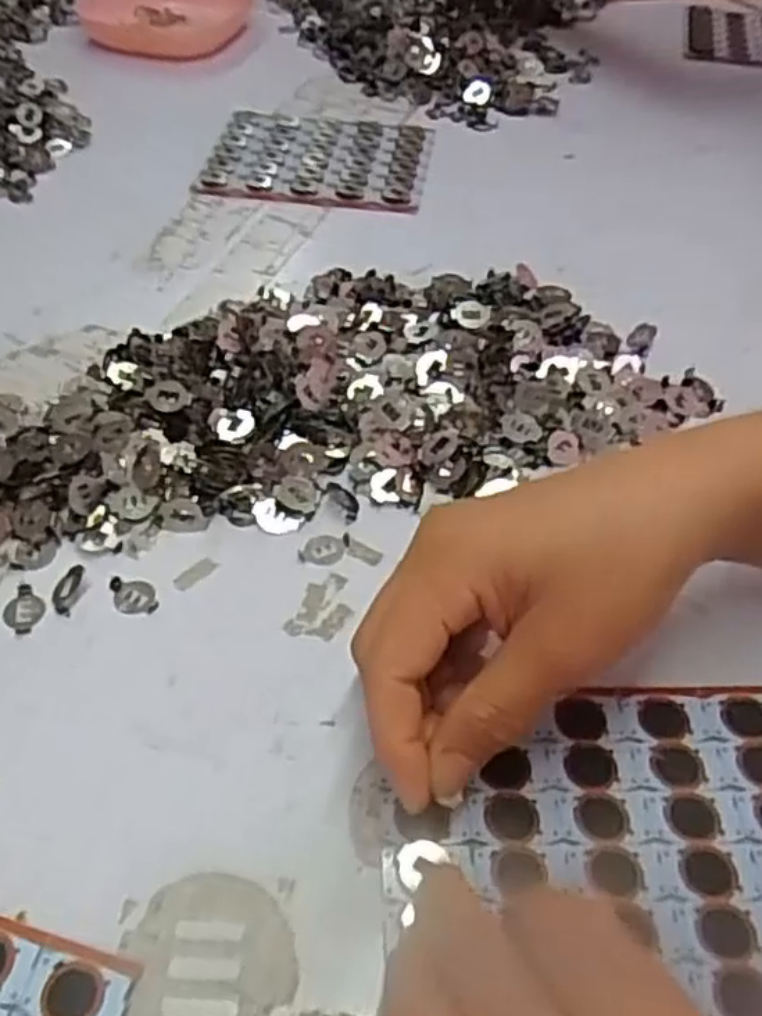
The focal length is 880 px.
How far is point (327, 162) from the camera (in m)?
0.599
